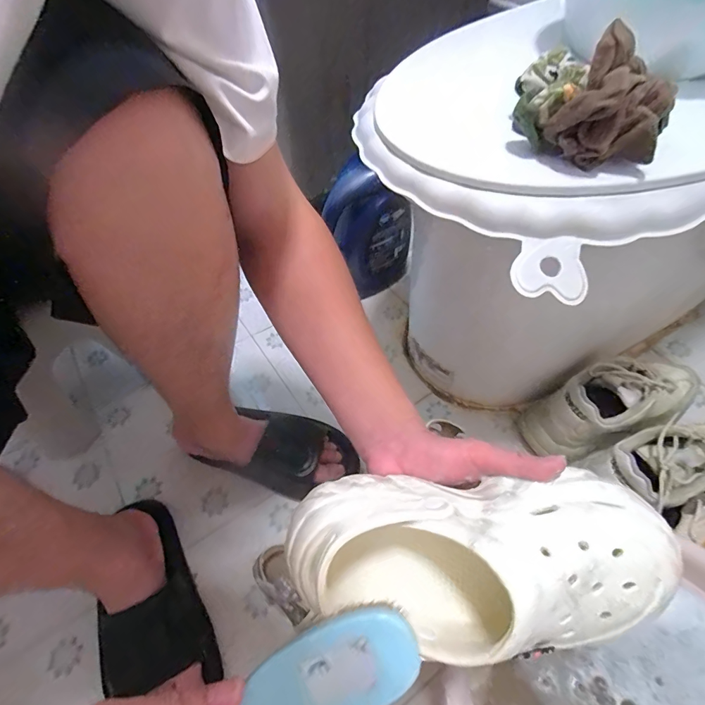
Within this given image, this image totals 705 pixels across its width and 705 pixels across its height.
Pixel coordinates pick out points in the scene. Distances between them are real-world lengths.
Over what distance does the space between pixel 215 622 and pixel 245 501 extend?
15.5 centimetres

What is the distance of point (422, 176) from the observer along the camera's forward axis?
0.34 metres

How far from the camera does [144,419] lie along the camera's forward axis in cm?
67.8

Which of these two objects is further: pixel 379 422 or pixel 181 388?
pixel 181 388

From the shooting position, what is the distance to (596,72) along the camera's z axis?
295mm

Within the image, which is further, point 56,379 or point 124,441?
point 124,441

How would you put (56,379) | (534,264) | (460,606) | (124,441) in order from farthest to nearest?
(124,441)
(56,379)
(534,264)
(460,606)

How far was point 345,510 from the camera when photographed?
0.27 meters

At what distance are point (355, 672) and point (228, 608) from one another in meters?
0.36

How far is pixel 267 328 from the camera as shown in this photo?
772 mm

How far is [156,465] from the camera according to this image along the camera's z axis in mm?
642

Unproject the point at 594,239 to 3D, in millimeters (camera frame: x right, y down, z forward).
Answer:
(187, -87, 316)

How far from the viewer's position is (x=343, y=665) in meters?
0.20

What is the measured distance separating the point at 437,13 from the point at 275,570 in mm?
944

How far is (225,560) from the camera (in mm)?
528

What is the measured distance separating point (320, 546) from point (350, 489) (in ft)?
0.19

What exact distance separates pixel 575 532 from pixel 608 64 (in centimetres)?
31.9

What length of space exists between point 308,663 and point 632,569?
0.671 ft

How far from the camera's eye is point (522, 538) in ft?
0.78

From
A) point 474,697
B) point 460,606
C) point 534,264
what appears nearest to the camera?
point 460,606

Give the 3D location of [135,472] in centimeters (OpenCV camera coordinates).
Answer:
(-34.5, 19.2, 62.3)

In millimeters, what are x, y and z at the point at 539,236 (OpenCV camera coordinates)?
(147, -90, 319)
